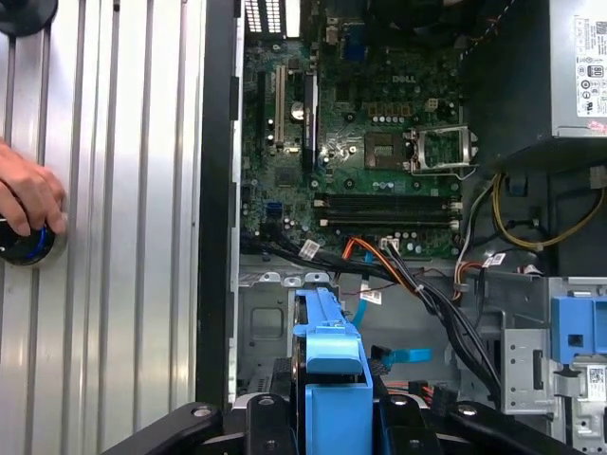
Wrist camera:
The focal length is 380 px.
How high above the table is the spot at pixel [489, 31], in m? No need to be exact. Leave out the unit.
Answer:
0.07
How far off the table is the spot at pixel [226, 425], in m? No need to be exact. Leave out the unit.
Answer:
0.32
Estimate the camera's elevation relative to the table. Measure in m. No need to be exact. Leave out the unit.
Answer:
0.43
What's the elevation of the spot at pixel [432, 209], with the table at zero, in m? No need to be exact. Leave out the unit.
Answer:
0.02
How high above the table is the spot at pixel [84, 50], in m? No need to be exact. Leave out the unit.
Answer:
0.00
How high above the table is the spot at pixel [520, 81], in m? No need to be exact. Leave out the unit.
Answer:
0.11
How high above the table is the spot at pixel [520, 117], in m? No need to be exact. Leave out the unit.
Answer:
0.11
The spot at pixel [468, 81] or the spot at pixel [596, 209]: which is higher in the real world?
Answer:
spot at pixel [596, 209]
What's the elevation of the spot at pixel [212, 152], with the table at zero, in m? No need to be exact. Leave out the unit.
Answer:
0.17
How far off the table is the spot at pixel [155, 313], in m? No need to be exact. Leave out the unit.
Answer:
0.00
